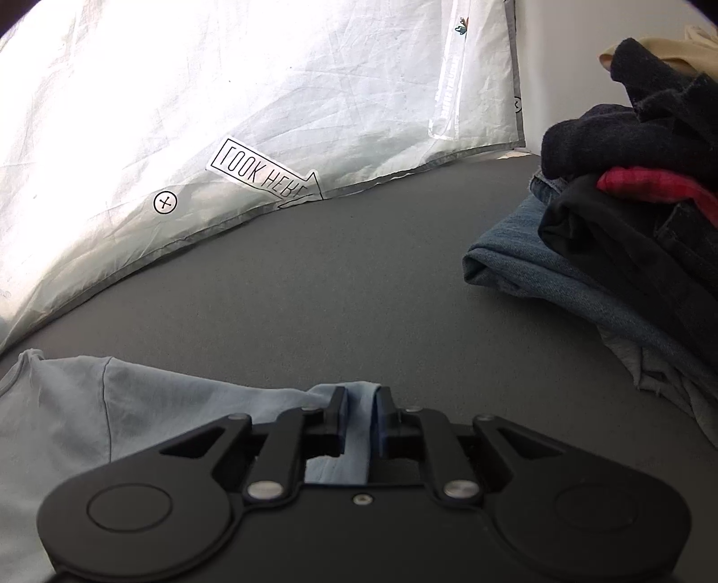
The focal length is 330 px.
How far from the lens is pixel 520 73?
0.363 metres

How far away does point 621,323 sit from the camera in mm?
151

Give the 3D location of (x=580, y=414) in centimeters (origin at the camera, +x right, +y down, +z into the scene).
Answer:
(12.2, 5.9, 15.6)

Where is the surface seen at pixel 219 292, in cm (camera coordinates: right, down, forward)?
(-12.6, -1.6, 26.9)

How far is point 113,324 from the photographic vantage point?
0.841ft

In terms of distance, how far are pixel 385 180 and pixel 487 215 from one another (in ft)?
0.459

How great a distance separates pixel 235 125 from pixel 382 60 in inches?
7.25

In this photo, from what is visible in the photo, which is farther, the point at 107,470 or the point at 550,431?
the point at 550,431

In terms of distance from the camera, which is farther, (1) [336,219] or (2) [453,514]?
(1) [336,219]

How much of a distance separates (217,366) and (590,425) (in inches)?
9.33

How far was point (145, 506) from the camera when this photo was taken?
0.142ft

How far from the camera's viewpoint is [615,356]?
7.01 inches

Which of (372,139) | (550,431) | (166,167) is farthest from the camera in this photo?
(372,139)

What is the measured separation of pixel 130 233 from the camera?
1.023 feet

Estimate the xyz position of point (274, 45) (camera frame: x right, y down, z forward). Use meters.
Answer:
(-0.096, -0.279, 0.258)

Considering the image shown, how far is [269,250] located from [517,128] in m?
0.414

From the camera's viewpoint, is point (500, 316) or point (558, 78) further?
point (558, 78)

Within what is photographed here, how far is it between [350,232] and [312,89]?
0.180 meters

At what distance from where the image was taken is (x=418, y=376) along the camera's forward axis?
0.191 m

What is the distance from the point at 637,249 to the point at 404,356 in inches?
5.91

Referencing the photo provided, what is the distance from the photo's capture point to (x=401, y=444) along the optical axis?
3.56 inches

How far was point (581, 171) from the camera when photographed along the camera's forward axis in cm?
15.7

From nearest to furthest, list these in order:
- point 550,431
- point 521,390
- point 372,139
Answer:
1. point 550,431
2. point 521,390
3. point 372,139
